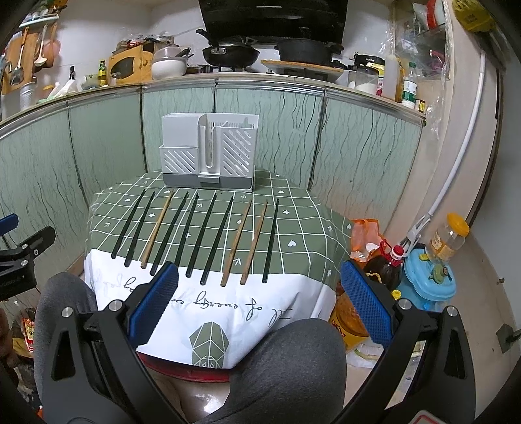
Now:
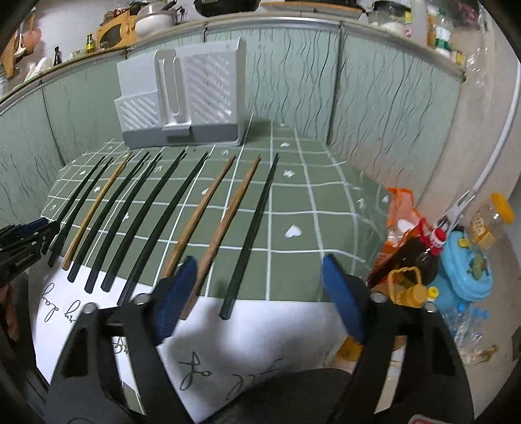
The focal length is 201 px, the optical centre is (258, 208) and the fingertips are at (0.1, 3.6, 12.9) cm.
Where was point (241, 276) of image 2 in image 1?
[269, 264]
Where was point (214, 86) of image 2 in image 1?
[239, 151]
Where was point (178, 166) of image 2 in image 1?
[214, 204]
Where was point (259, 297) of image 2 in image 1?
[279, 272]
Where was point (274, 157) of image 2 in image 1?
[276, 201]
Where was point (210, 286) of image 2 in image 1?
[254, 269]
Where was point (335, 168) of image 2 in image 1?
[314, 208]
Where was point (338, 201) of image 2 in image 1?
[316, 227]
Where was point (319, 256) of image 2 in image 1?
[307, 255]
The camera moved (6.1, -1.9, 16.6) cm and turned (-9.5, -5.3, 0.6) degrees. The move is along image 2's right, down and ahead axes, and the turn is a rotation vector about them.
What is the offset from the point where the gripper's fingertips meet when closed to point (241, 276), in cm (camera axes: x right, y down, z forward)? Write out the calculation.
Same point in image 1: (269, 264)
Lens distortion: small
Without the rotation = (269, 264) rotated by (9.5, 5.3, -0.6) degrees = (288, 229)
Disparity in x = 288 - 241 = 47 px
Pixels from centre = 288 - 258 = 30 px
Depth = (focal length · move right - pixels from centre · move ahead) / disparity = (201 · 6.1 - 30 · 16.6) / 47 = (1226.1 - 498) / 47 = 728.1 / 47 = 15.5 cm
Right of the camera ≈ -1.4 cm
Down from the camera ≈ 5.5 cm
From the fingertips = (right, down, depth) - fingertips = (-1.4, 5.5, 15.5) - (0.1, 3.6, 12.9) = (-1.5, 1.9, 2.6) cm
Between the fingers? no
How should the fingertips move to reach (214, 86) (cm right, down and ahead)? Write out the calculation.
Same point in image 1: (239, 151)
Lens distortion: too large to triangulate
Depth by eye ≈ 25.5 cm
Right of the camera ≈ -6.6 cm
Down from the camera ≈ -18.2 cm
From the fingertips = (right, down, depth) - fingertips = (-6.6, -18.2, 25.5) - (0.1, 3.6, 12.9) = (-6.7, -21.8, 12.6) cm
Between the fingers? no
